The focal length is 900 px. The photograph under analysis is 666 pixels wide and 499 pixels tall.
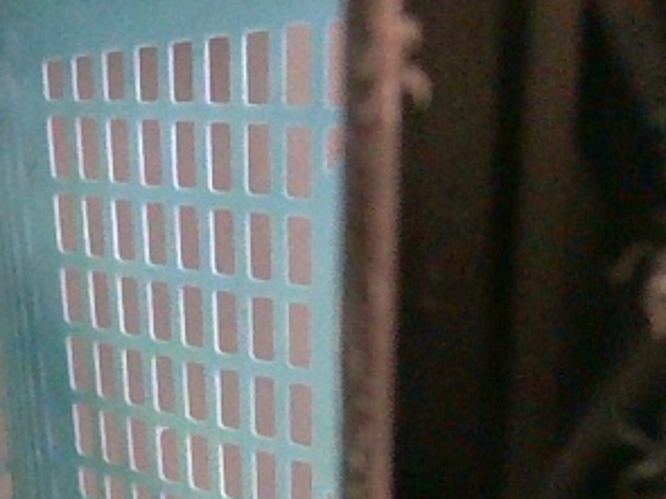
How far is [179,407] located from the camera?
0.314 meters

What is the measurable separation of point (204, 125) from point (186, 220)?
3.2 cm

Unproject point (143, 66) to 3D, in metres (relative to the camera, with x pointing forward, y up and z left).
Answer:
(0.291, 0.056, 0.059)

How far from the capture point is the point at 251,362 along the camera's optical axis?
0.293 meters

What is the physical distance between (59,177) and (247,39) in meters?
0.097

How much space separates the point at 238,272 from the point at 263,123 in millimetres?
48

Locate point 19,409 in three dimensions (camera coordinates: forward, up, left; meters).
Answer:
(0.350, -0.062, 0.122)

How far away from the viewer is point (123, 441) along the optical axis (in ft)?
1.091

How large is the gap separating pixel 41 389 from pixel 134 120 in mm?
117

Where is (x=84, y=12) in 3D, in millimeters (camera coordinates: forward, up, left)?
(294, 73, 77)

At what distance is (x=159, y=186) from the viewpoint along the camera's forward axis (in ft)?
0.986

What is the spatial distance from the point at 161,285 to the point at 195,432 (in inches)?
2.07

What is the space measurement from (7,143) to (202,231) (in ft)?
0.286

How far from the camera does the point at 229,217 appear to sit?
288 mm

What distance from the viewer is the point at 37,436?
35.2 centimetres

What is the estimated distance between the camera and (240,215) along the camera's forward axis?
0.935 ft

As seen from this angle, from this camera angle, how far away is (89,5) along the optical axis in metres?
0.292

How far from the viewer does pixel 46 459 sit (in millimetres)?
353
